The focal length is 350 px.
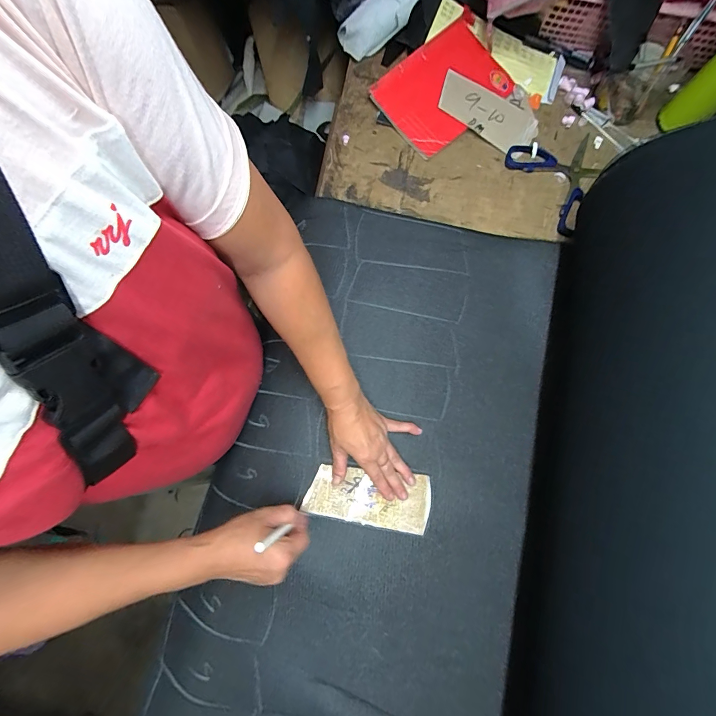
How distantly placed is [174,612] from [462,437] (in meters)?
0.46

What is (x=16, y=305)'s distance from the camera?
16.2 centimetres

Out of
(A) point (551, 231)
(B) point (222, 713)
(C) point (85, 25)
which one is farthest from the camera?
(A) point (551, 231)

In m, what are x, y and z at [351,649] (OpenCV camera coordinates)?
(-0.008, 0.359, 0.429)

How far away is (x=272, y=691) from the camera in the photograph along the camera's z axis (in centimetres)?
41.8

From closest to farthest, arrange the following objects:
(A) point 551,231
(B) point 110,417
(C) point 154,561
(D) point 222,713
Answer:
(B) point 110,417, (C) point 154,561, (D) point 222,713, (A) point 551,231

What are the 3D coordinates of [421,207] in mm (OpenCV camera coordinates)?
(101, -238, 549)

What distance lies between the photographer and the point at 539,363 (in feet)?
1.62

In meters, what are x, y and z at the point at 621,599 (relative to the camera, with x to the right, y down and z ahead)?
(0.421, 0.386, 0.555)

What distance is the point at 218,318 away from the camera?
290 millimetres

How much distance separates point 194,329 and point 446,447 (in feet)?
1.17

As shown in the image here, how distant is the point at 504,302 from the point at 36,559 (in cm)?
59.0

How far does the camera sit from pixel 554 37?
58.0 cm

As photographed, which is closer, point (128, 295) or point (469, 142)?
point (128, 295)

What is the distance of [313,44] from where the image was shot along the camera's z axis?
0.68m

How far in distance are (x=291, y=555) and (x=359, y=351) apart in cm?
26.5

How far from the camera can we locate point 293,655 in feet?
1.40

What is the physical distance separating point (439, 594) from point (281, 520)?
0.752ft

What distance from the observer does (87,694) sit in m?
1.03

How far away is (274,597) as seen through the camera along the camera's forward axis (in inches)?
17.25

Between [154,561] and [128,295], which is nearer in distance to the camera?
[128,295]

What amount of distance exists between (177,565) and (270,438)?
0.18 metres
